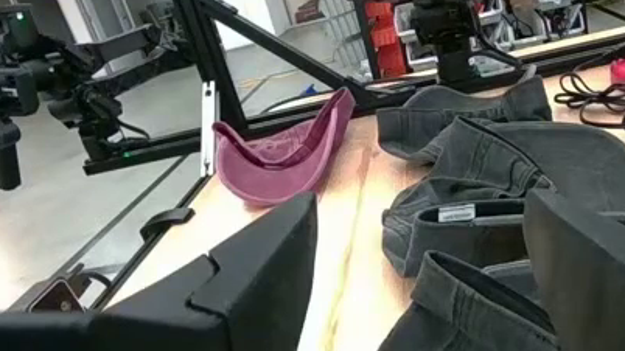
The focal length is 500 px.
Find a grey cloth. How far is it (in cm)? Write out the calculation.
Position in the image: (411, 123)
Opposite edges: (380, 134), (543, 88)
Apparent span = sqrt((543 - 380)**2 + (134 - 88)**2) = 169 px
Physical span ~ 18.8 cm
Depth = focal length * physical span / apparent span = 500 * 18.8 / 169 = 55.6 cm
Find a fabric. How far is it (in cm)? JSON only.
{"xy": [269, 168], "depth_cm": 63.7}
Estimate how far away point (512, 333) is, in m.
0.26
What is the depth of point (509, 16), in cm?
238.0
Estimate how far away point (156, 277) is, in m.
0.49
